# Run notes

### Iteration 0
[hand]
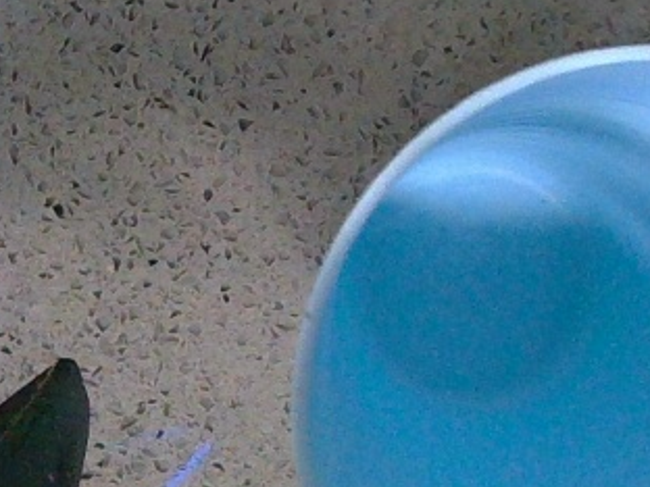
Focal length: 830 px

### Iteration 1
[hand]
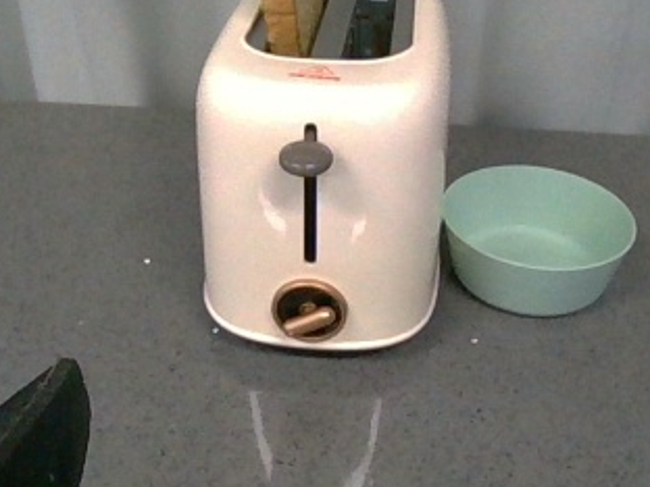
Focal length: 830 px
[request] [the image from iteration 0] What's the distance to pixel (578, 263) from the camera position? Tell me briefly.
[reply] Its depth is about 0.168 metres.
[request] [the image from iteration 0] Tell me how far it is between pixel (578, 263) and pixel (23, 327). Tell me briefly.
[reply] About 0.114 metres apart.
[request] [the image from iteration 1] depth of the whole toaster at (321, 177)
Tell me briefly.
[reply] Roughly 0.395 metres.
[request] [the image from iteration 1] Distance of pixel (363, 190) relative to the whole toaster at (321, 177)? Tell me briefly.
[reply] roughly 0.021 metres
